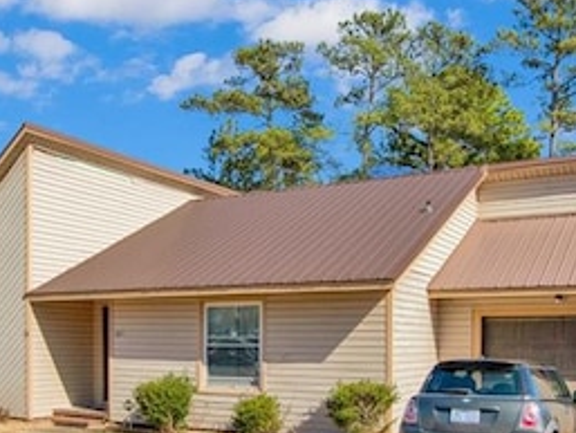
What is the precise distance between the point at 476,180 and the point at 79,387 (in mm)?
10280

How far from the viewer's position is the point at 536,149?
3328cm

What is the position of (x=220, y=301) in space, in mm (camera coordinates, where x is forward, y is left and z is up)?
(16330, 1321, -1668)

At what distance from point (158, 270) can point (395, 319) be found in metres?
5.46

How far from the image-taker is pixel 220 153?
38.0m

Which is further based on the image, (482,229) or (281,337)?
(482,229)

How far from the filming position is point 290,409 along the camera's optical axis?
15.3 meters

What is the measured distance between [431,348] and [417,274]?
5.40 feet

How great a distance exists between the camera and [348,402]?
14.0 metres

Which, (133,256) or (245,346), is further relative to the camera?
(133,256)

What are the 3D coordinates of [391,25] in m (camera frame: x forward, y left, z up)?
(38.22, -4.48, 8.35)

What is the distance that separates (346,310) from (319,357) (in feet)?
3.35

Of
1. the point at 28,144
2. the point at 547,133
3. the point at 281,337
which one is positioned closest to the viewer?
the point at 281,337

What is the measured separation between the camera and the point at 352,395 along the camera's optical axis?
14045 mm

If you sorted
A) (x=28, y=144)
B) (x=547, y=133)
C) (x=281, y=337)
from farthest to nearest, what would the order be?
(x=547, y=133) > (x=28, y=144) > (x=281, y=337)

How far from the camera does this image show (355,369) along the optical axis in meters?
14.7

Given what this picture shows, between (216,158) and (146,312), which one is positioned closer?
(146,312)

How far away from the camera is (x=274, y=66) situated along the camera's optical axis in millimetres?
38774

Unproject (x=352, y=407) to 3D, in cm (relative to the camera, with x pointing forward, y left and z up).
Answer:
(1399, -107, -318)

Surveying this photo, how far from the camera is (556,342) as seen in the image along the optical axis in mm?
16128

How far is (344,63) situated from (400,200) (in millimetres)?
20704

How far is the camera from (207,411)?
16214mm

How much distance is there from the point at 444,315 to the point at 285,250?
3387 millimetres
